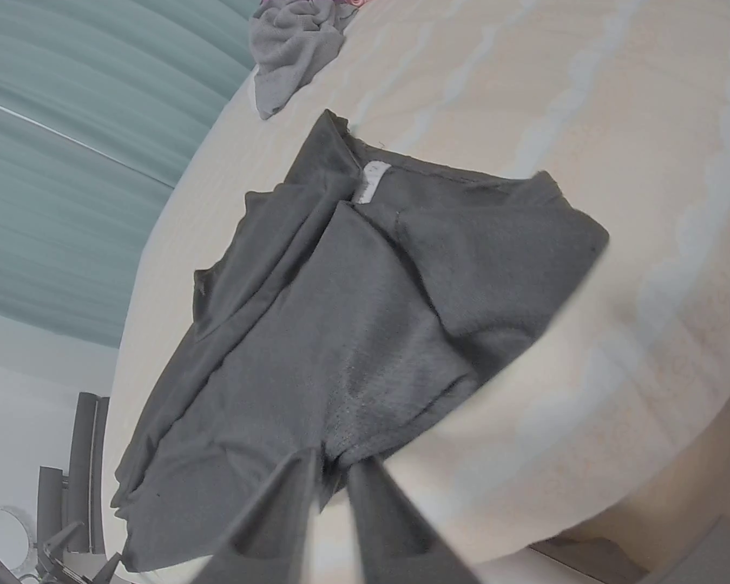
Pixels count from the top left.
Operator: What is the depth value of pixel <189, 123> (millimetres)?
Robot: 1133
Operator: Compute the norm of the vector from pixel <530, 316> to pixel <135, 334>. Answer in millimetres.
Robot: 804
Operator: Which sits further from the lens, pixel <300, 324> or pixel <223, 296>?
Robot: pixel <223, 296>
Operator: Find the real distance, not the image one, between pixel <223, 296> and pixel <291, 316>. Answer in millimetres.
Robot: 109
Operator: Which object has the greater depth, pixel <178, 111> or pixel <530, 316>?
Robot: pixel <178, 111>
